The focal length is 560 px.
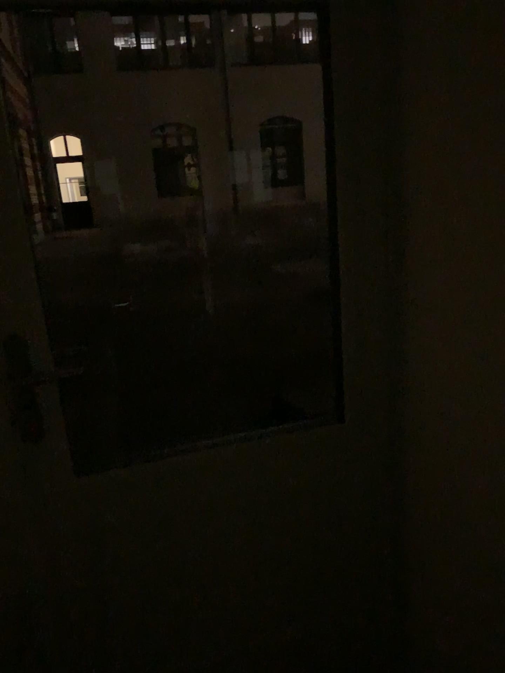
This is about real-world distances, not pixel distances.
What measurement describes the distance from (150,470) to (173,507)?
12 centimetres

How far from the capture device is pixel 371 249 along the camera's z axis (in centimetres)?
119

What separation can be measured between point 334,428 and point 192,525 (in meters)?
0.40

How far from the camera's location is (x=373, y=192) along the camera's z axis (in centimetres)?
117

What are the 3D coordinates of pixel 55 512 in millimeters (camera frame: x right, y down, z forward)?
(-416, 389, 1183)

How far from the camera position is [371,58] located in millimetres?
1124

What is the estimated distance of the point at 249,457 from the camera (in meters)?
1.28

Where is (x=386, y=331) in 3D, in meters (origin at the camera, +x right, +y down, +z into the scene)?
(0.32, 0.01, 1.30)

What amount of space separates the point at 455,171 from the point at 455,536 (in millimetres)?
778

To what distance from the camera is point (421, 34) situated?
1.10 metres

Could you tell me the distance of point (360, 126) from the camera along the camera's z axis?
1.12 meters

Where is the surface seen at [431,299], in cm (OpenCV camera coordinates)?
(38, -6, 118)

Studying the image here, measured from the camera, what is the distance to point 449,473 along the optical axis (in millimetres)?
1215

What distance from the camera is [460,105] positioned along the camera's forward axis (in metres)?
1.01

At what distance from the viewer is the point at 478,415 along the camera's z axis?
3.51 feet

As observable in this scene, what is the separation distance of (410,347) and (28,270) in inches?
33.3
